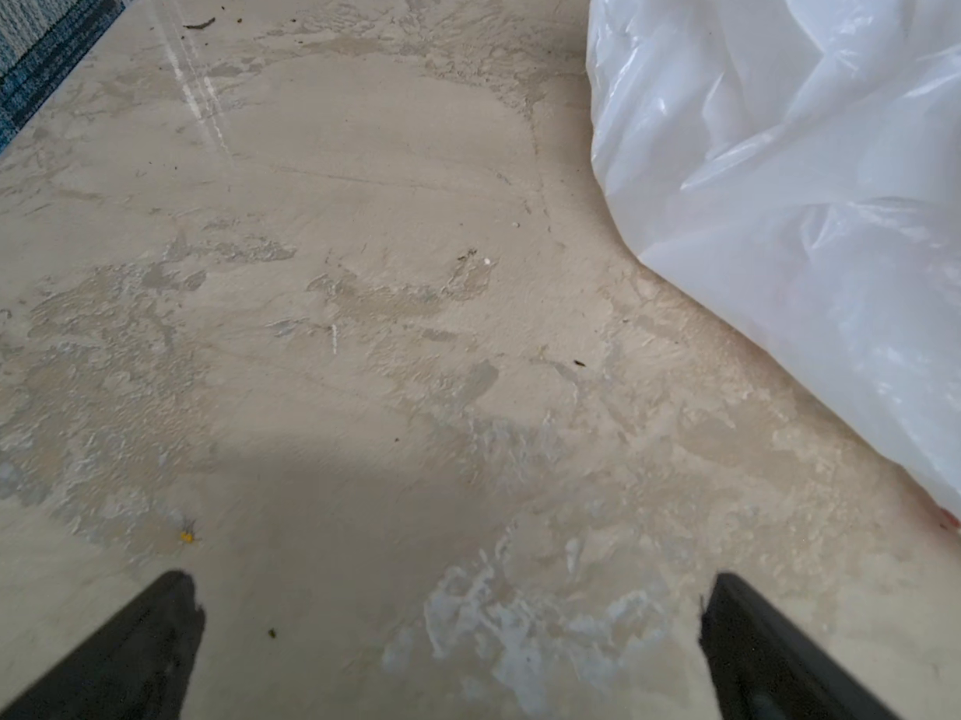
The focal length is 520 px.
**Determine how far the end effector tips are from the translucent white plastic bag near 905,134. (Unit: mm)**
164 millimetres.

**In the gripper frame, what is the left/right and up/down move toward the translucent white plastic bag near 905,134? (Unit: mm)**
Right: 125 millimetres, up: 62 millimetres.

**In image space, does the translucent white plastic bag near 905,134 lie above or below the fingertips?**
Above.

